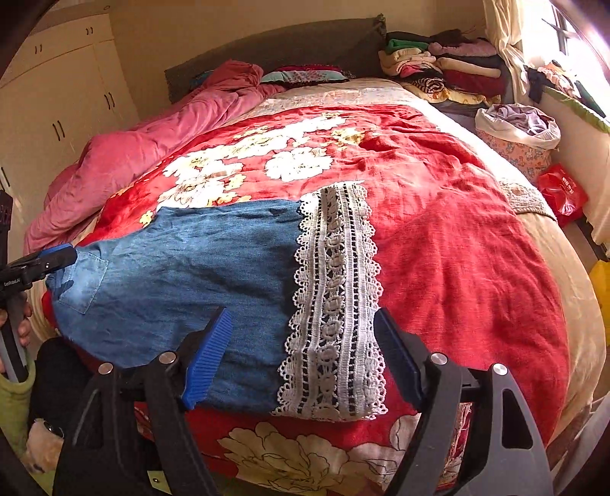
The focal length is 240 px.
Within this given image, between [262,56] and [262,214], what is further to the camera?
[262,56]

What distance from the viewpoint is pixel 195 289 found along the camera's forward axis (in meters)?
0.204

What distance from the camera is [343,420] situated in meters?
0.113

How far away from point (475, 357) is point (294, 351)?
0.132 m

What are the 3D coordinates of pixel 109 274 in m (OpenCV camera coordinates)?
(-0.274, 0.034, 0.245)

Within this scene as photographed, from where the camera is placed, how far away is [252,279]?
201mm

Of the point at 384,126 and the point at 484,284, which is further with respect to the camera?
the point at 384,126

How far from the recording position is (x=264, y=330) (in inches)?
6.64

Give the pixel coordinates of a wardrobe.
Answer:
(57,107)

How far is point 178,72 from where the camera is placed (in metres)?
1.578

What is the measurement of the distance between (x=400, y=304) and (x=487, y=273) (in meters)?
0.093

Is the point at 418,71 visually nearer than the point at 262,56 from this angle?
Yes

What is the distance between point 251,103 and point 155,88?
193.6cm

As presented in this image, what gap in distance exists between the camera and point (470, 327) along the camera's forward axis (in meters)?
0.135

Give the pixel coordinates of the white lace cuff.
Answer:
(336, 305)

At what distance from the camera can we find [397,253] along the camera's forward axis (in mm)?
190

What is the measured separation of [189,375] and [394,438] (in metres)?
0.129

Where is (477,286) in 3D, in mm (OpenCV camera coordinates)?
(145, 30, 153)

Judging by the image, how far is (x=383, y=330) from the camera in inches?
3.80
